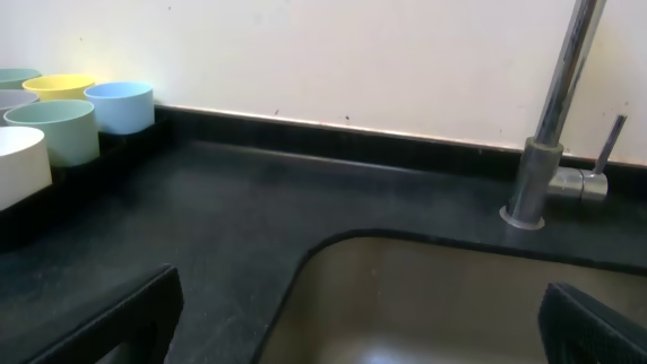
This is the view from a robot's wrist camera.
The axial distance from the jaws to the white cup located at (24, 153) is 20.4 cm.
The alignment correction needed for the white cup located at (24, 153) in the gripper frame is 28.9 cm left and 6.3 cm down.
